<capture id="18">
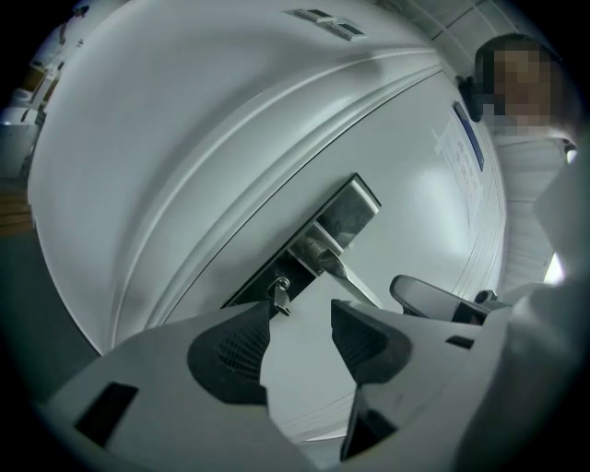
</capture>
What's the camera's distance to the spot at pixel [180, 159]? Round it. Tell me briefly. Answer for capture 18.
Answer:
Looks like 5 inches.
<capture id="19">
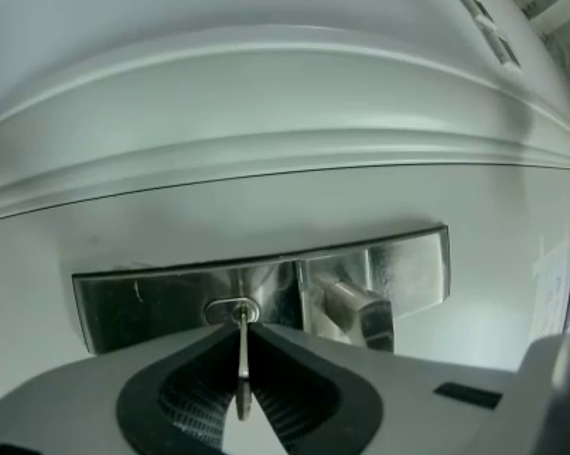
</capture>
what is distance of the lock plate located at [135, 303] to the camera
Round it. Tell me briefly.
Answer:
Roughly 5 inches from the viewpoint.
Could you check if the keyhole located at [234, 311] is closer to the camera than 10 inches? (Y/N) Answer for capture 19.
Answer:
Y
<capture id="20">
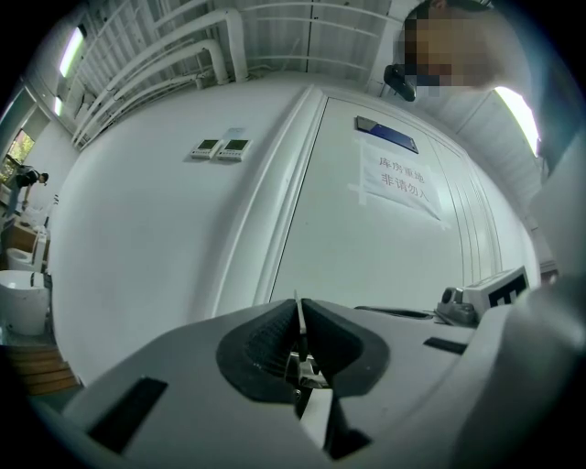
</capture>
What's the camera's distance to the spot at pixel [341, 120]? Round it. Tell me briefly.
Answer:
It's 17 inches away.
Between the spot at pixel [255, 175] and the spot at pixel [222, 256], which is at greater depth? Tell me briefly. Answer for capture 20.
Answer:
The spot at pixel [255, 175] is further away.
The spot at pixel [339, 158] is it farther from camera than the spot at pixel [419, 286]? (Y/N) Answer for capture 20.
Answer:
Y
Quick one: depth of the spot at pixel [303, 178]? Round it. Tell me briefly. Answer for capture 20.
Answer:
The camera is 13 inches from the spot at pixel [303, 178].
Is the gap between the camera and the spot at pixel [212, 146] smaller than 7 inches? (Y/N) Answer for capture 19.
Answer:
Y
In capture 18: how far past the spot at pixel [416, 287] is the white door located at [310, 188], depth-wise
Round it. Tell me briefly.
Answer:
The white door located at [310, 188] is farther by 4 inches.
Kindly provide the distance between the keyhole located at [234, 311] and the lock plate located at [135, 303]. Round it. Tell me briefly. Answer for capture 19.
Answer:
Best guess: 3 inches.
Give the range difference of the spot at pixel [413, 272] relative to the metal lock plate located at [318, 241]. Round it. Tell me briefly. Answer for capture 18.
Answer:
Around 2 inches deeper.
